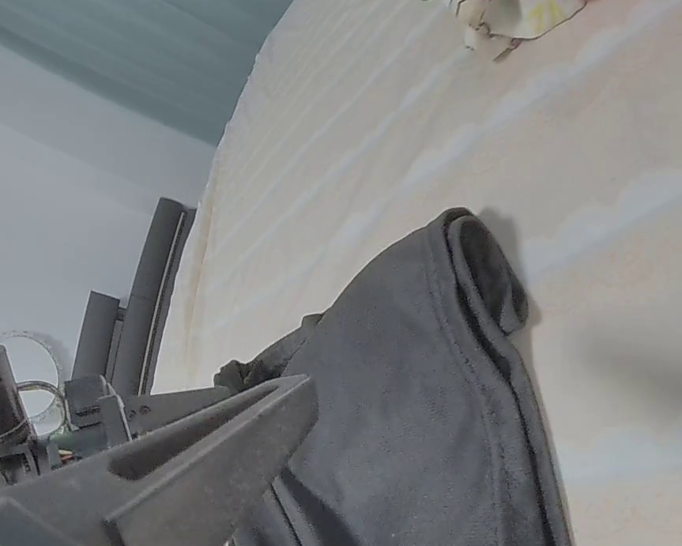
For pixel (x=268, y=332) and pixel (x=397, y=385), which is farther from the camera? -> Pixel (x=268, y=332).
So how far is pixel (x=329, y=358) from pixel (x=181, y=354)? -> About 65.1 centimeters.
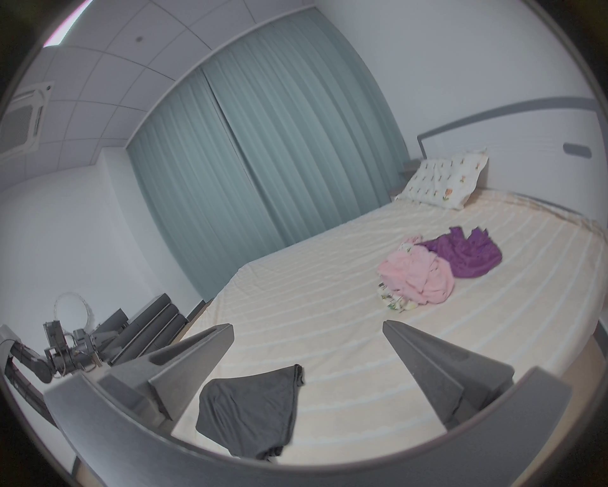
For pixel (x=170, y=226) and pixel (x=339, y=233), which is farther from the camera? -> Pixel (x=170, y=226).
So how far is pixel (x=247, y=361) from pixel (x=262, y=236)? -> About 151.0 centimeters.
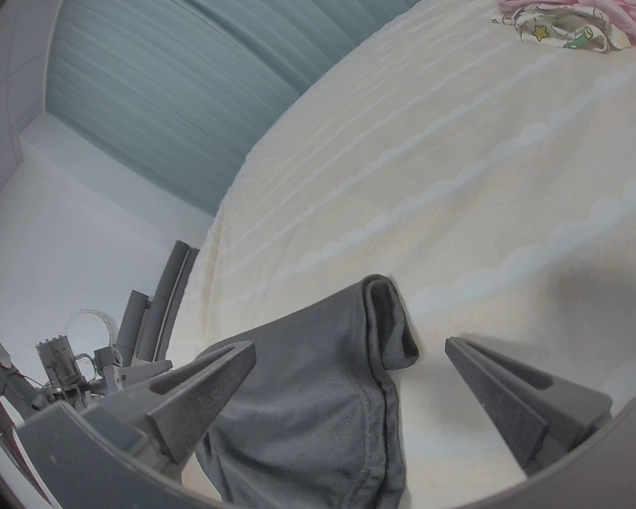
For pixel (x=362, y=235) and pixel (x=401, y=347), which is farther from the camera? -> Pixel (x=362, y=235).
So how far is pixel (x=362, y=235) from pixel (x=319, y=121)? -> About 39.7 centimeters.
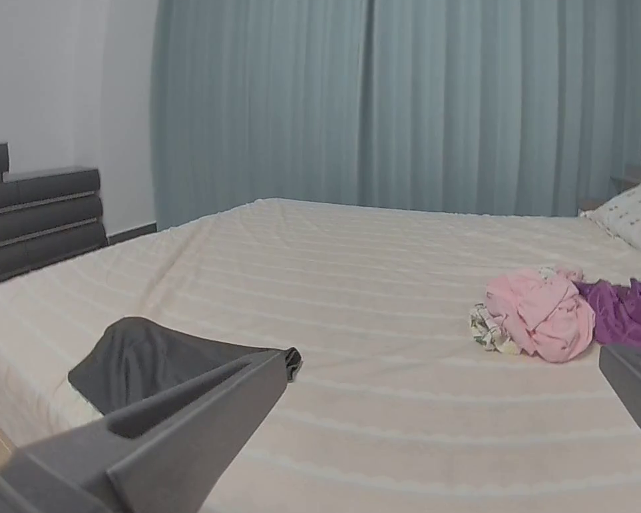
For pixel (x=204, y=98) and pixel (x=371, y=471), which is farther from the camera? -> Pixel (x=204, y=98).
So how far is pixel (x=360, y=283) from pixel (x=586, y=243)? -> About 81.0 centimeters.
